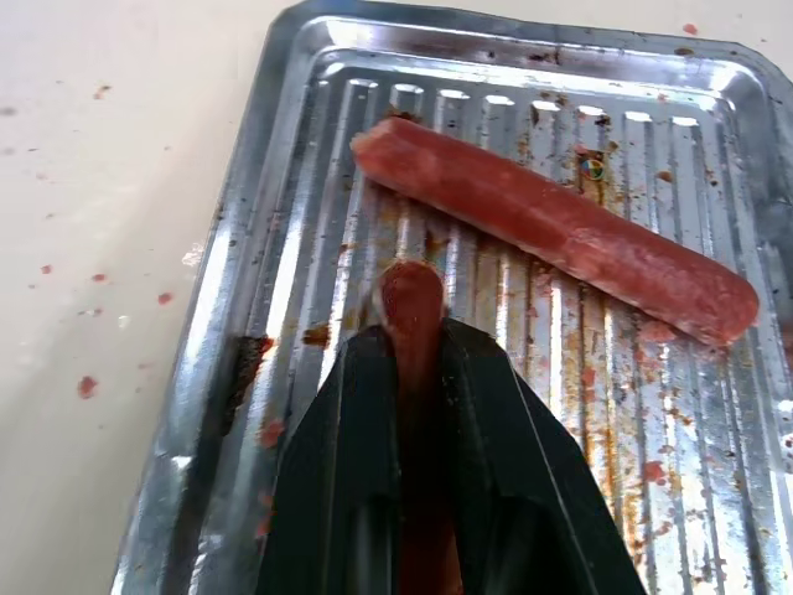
Is the brighter red sausage seen at (558, 233) slimmer than 0.31 inches?
a: No
b: Yes
Answer: a
Is the dark reddish-brown sausage seen at (411, 303) to the right of the brighter red sausage seen at (558, 233) or to the left of it, in the image?
a: left
b: right
Answer: a
